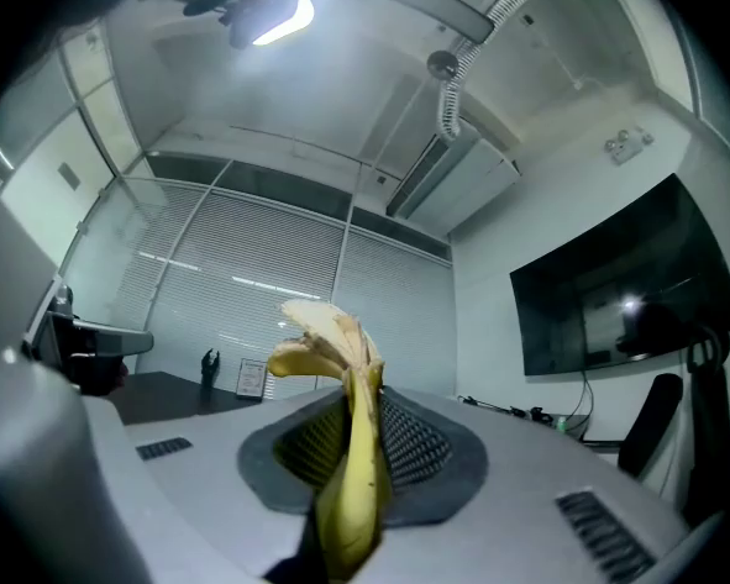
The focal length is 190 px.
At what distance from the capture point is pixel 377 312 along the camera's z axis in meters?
1.486

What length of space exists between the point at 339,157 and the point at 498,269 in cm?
208.4

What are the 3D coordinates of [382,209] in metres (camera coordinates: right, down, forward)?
(0.184, -0.880, 1.886)

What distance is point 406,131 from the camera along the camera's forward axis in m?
1.604

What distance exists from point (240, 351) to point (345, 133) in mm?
2327

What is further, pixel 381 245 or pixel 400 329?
pixel 381 245

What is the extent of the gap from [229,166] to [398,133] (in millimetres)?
1748

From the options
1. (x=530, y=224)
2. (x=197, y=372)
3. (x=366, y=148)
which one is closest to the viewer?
(x=197, y=372)

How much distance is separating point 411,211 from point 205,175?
82.01 inches

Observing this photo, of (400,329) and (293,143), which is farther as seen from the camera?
(293,143)

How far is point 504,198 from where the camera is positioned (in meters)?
1.523

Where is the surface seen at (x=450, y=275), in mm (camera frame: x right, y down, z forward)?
(942, -180, 1955)

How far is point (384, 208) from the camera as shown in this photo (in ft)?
6.266

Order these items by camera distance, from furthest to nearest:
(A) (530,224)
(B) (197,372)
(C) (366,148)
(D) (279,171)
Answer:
(C) (366,148) > (D) (279,171) > (A) (530,224) > (B) (197,372)

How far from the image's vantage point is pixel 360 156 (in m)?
1.968

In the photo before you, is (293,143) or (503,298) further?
(293,143)

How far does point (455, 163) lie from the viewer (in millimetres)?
1279

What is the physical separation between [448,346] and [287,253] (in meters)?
1.646

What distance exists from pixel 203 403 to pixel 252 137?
249.9 centimetres

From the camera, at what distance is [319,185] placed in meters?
1.679

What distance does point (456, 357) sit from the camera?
5.416 ft

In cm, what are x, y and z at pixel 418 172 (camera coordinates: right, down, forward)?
(46.9, -106.2, 146.1)

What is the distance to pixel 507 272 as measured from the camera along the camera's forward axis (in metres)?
1.382
